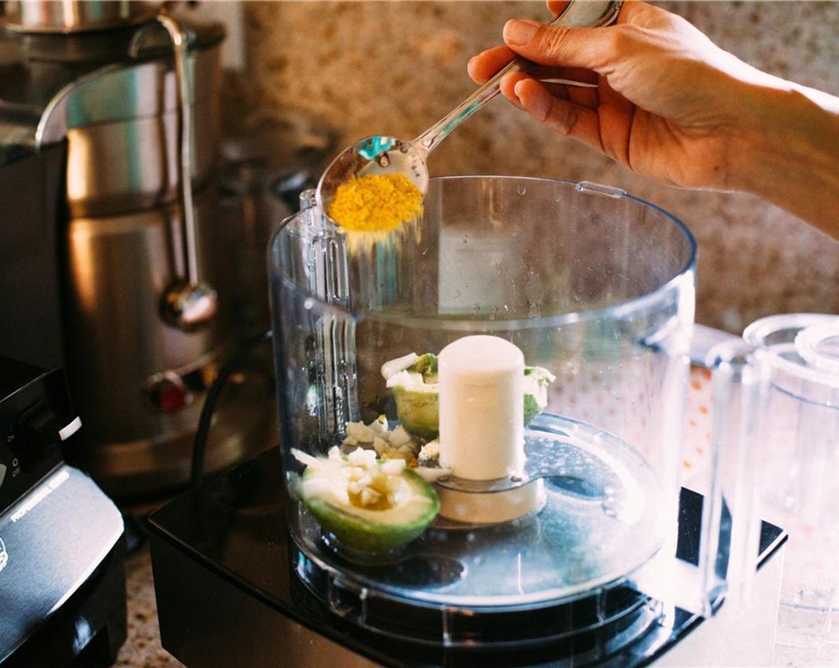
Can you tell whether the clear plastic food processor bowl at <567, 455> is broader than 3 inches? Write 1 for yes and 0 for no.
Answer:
1
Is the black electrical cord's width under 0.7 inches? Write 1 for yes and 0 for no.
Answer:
1
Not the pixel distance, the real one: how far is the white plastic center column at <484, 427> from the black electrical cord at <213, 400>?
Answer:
Approximately 12 inches.
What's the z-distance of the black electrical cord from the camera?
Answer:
About 41 inches.
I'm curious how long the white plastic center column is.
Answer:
I'd put the white plastic center column at 3 inches.
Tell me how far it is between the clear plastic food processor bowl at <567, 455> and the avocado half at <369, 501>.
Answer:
Roughly 5 inches in a straight line.
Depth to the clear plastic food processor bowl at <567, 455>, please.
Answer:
The clear plastic food processor bowl at <567, 455> sits about 33 inches away.
